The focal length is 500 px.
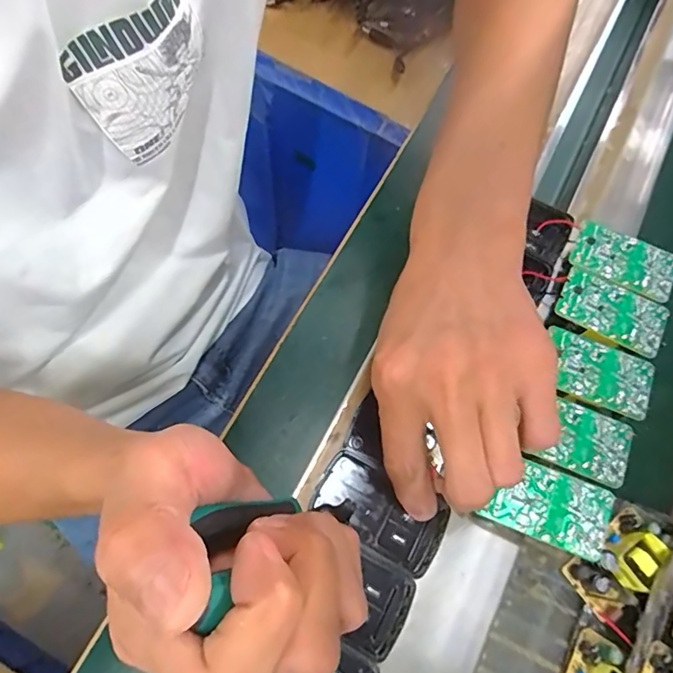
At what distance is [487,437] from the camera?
212 mm

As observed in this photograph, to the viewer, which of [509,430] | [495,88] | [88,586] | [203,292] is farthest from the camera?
[88,586]

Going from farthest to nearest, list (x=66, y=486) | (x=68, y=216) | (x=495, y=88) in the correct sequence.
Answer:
1. (x=68, y=216)
2. (x=495, y=88)
3. (x=66, y=486)

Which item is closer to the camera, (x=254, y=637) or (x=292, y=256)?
(x=254, y=637)

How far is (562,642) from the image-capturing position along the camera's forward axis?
289mm

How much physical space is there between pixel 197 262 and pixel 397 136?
219 millimetres

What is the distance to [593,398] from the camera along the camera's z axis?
0.283 metres

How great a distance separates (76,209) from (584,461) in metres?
0.326

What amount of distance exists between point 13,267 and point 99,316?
0.123 meters

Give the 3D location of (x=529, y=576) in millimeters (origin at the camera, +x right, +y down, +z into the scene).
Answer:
(120, 150, 304)

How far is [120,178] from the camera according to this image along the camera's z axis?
313 mm

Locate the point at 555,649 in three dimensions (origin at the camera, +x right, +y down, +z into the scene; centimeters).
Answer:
(12.9, 18.5, 28.7)

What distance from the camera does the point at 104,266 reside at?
0.336m

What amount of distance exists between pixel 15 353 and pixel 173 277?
0.436 ft

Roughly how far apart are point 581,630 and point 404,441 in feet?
0.579

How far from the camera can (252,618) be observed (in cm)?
13.2

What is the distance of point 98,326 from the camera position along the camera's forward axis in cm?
40.0

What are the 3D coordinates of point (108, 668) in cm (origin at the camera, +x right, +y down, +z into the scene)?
(-13.6, 19.8, 28.6)

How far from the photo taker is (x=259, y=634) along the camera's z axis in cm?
13.1

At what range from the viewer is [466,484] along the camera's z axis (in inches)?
8.19

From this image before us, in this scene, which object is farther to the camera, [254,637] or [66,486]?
[66,486]

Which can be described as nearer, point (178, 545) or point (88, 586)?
point (178, 545)

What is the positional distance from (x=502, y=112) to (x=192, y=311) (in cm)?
30.3
